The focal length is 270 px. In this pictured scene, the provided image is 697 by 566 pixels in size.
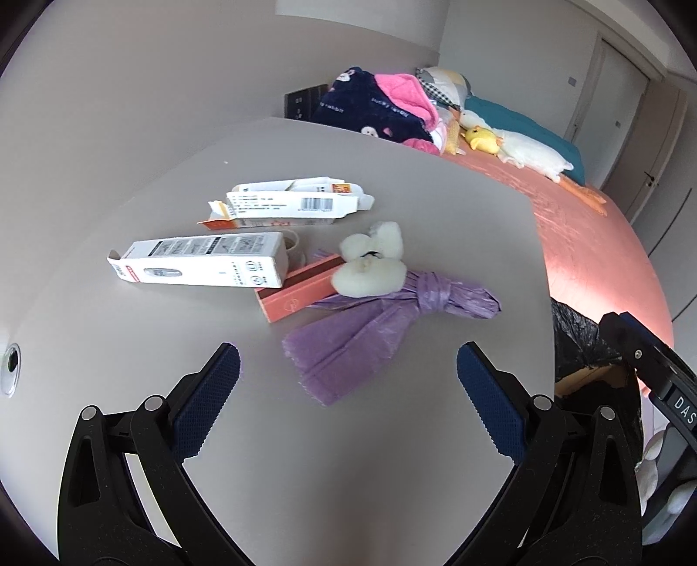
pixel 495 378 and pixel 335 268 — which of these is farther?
pixel 335 268

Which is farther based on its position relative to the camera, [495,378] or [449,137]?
[449,137]

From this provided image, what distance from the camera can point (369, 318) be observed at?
0.582 feet

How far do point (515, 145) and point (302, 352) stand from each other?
1.623 m

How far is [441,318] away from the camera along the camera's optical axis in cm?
19.6

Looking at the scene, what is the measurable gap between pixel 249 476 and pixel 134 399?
0.309 feet

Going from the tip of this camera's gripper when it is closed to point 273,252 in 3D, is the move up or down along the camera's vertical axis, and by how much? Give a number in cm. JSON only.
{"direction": "up", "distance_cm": 4.9}

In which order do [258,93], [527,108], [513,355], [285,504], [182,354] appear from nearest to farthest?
[285,504], [182,354], [513,355], [258,93], [527,108]

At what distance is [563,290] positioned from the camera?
28.35 inches

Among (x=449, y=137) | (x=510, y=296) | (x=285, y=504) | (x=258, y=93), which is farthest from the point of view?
(x=449, y=137)

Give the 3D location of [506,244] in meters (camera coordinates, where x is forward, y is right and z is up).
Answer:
(0.265, 0.175, 0.036)

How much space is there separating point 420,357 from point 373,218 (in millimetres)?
144

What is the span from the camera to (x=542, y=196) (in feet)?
3.329

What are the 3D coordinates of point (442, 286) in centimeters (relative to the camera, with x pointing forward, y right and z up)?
(17.6, 6.3, -0.7)

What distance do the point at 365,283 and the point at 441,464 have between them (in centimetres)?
12.3

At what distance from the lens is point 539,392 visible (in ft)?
0.522

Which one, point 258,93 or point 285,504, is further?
point 258,93

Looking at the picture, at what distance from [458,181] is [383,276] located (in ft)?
0.864

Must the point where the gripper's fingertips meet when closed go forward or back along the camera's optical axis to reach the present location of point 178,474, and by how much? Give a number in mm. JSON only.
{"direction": "back", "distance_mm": 92}

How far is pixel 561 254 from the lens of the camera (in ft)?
2.486

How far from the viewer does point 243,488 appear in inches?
4.21

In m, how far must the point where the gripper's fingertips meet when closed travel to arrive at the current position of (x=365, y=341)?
0.040

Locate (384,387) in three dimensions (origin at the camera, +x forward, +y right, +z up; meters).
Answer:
(0.158, 0.021, -0.069)

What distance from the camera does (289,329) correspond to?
0.176 m

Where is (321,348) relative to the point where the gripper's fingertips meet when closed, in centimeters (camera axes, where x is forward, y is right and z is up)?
(2.7, -1.7, -0.8)

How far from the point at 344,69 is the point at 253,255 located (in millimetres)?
729

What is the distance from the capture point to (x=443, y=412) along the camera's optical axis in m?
0.150
